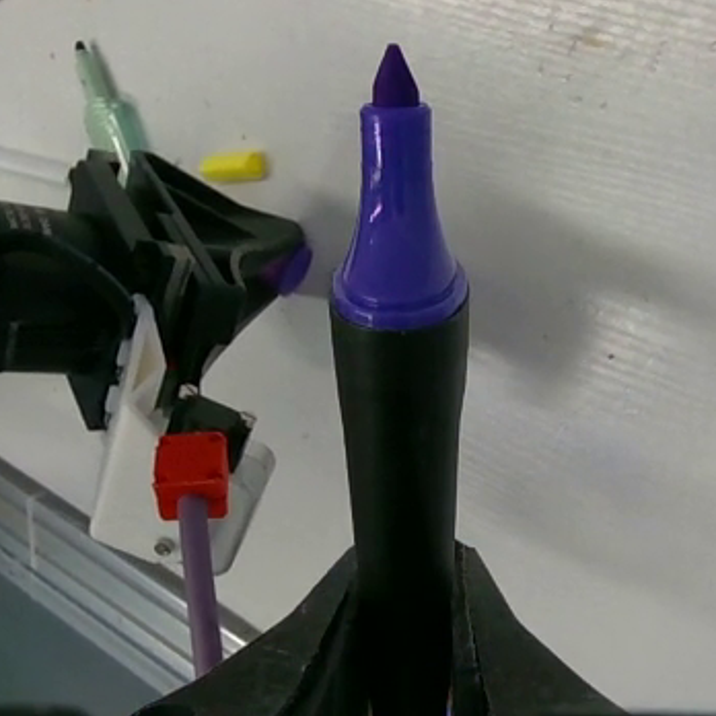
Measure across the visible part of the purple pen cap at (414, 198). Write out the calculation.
Real span ~ 2.3 cm
Edges: (394, 329), (429, 107)
Span in the image = sqrt((429 - 394)**2 + (329 - 107)**2) = 225 px
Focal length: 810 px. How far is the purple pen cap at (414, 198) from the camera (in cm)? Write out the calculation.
Distance = focal length * real span / span in the image = 810 * 2.3 / 225 = 8.3 cm
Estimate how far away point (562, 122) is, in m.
0.290
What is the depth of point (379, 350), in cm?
9.0
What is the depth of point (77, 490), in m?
0.545
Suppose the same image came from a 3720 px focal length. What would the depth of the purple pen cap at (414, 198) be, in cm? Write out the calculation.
Distance = focal length * real span / span in the image = 3720 * 2.3 / 225 = 38.0 cm
